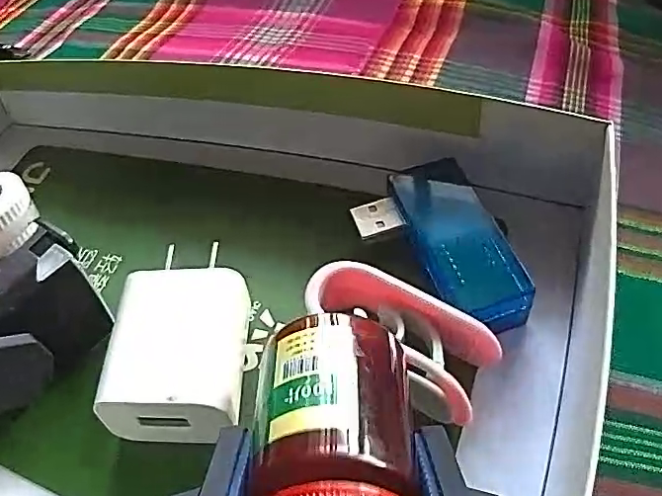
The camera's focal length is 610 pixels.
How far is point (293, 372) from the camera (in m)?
0.106
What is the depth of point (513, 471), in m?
0.134
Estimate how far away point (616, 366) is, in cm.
14.9
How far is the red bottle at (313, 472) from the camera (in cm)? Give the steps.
Physical span ≈ 2.7 cm
Endpoints: (251, 472), (412, 472)
Apparent span = 412 - 251 = 161 px
Depth = focal length · physical span / apparent span = 610 · 2.7 / 161 = 10.2 cm
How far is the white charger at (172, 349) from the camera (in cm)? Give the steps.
Physical span ≈ 4.3 cm
Endpoints: (162, 441), (182, 269)
Apparent span = √((182 - 162)² + (441 - 269)²) = 173 px
Depth = focal length · physical span / apparent span = 610 · 4.3 / 173 = 15.2 cm
